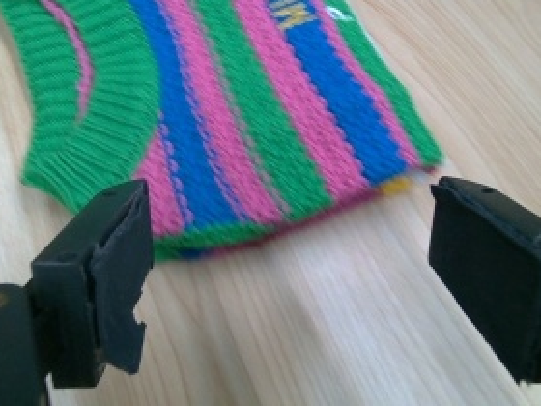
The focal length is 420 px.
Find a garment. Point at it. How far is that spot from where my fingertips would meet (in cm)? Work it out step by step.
Where the fingertips would meet: at (289, 198), depth ≈ 11.2 cm
Garment: at (234, 87), depth ≈ 15.2 cm
Ahead = object depth - fingertip depth = 15.2 - 11.2 = 4.0 cm
Right of the fingertips ≈ -1.7 cm
Down from the fingertips ≈ -3.7 cm
Straight-line distance = √(ahead² + right² + down²) = √(4.0² + (-1.7)² + (-3.7)²) = 5.7 cm
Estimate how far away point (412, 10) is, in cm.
21.8
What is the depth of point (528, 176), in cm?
18.1
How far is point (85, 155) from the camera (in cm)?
13.7
